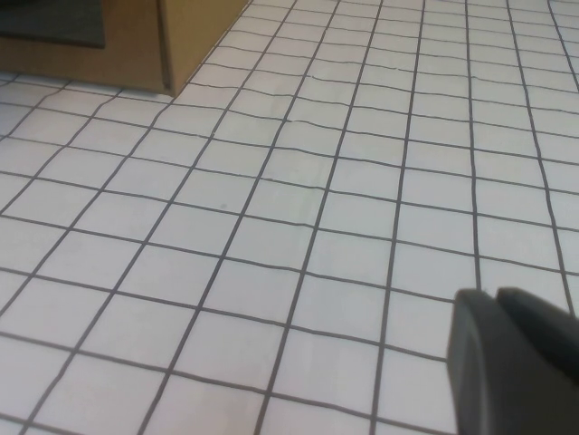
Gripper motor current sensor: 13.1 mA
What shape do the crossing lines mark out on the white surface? The lines mark out a grid of four-sided, roughly square cells.
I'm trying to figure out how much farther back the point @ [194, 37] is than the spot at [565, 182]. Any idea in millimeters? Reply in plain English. It's 94 mm farther away.
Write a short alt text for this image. A white surface with a dark grid of lines, with part of a brown box-like object at the top left and a dark, blurry shape at the bottom right.
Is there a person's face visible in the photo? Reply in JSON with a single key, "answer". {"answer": "no"}
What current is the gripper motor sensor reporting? The gripper motor sensor is reporting 13.1 mA.
